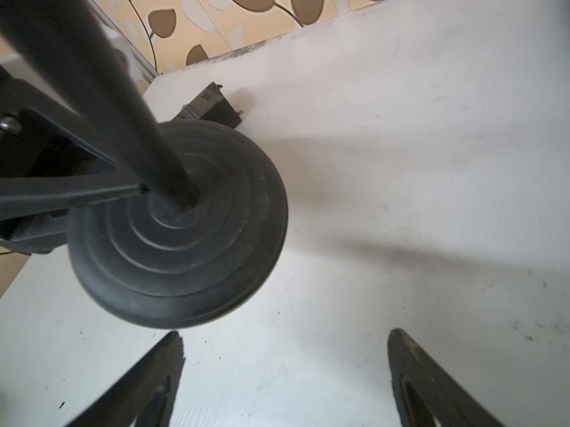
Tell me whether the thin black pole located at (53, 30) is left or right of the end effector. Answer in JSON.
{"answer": "left"}

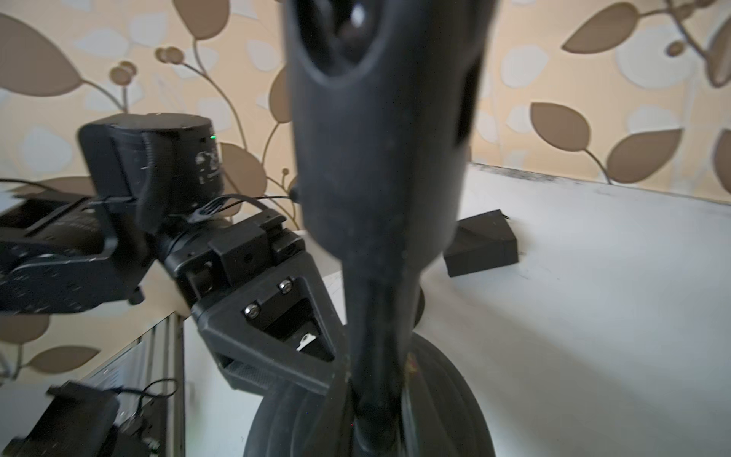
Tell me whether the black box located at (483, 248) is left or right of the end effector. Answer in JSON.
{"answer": "right"}

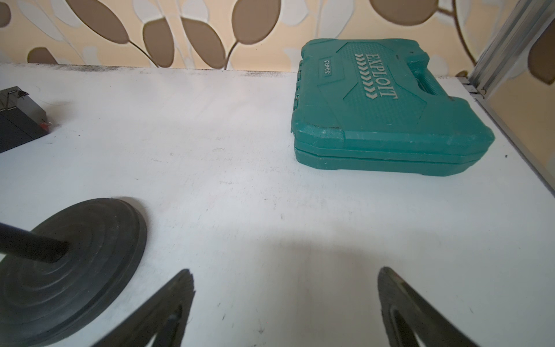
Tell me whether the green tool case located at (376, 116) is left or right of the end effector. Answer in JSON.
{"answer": "right"}

